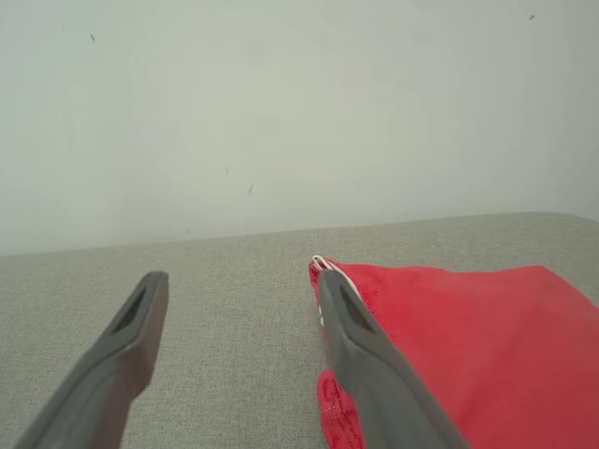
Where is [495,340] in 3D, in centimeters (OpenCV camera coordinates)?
(10.8, 6.5, 21.9)

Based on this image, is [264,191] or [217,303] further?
[264,191]

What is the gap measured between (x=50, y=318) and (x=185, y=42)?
1.231 ft

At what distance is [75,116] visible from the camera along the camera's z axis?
530mm

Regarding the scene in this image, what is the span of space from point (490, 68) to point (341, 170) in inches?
9.04

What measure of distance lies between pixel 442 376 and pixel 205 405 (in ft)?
0.505

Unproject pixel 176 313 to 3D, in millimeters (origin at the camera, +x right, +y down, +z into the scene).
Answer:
(-111, 80, 328)

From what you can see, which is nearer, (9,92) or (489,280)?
(489,280)

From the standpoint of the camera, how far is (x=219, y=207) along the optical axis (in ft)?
2.019

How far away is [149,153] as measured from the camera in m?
0.563

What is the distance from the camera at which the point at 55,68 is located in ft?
1.628

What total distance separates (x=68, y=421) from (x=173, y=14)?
1.732 feet

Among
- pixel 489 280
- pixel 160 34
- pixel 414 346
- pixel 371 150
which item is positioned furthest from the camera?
pixel 371 150

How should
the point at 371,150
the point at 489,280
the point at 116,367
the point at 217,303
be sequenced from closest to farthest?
the point at 116,367, the point at 489,280, the point at 217,303, the point at 371,150

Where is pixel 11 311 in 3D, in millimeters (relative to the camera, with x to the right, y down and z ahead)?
(-291, 88, 346)

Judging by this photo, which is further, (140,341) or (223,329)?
(223,329)

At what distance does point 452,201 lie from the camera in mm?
625

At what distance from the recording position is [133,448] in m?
0.227

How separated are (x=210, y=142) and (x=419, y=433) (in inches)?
21.30

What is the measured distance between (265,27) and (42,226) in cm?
50.0

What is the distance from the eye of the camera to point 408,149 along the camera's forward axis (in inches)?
22.71

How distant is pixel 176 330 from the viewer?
0.310 meters

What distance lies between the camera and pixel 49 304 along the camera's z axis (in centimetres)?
35.2
